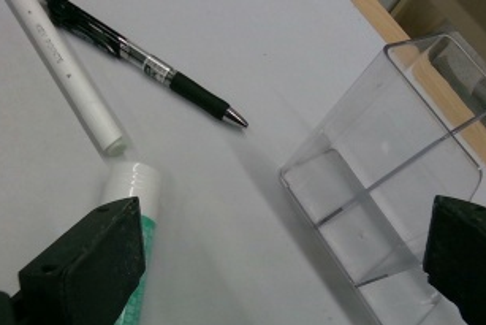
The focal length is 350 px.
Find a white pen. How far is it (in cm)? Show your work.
Location: (73, 83)
Opposite edges: (57, 82), (79, 67)
Size in the image = √((79 - 57)² + (82 - 67)²) = 27 px
Physical size ≈ 1.5 cm
Depth = focal length · physical size / size in the image = 350 · 1.5 / 27 = 19.4 cm
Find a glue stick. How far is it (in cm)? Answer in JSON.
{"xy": [135, 178], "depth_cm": 15.5}
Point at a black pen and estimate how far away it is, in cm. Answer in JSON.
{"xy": [68, 16], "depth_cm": 20.3}
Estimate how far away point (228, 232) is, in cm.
18.8
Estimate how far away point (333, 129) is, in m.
0.172
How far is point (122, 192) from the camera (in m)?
0.151
